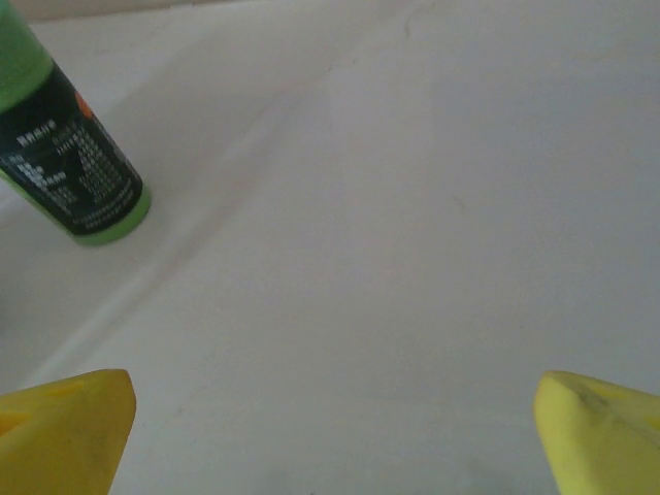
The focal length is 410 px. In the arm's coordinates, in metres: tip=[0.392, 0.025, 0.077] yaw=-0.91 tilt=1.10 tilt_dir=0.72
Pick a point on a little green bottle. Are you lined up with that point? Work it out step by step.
Little green bottle: at (68, 155)
Where the gripper would land if lowered straight down: (354, 443)
Gap right in the picture ~ -0.118 m
Gap up in the picture ~ 0.108 m
Picture right, in the arm's axes = (cos(yaw), sin(yaw)) = (cos(-0.91), sin(-0.91)) = (0.614, -0.790)
Picture up, in the arm's axes = (-sin(yaw), cos(yaw)) = (0.790, 0.614)
Move = gap right * picture right + gap up * picture up = -0.118 * (0.614, -0.790) + 0.108 * (0.790, 0.614) = (0.013, 0.160) m
Target = tip + move = (0.392, 0.025) + (0.013, 0.160) = (0.405, 0.185) m
Distance to move = sqrt(0.013**2 + 0.160**2) = 0.161 m
Lined up (within 0.02 m)? 0.161 >= 0.02, so no
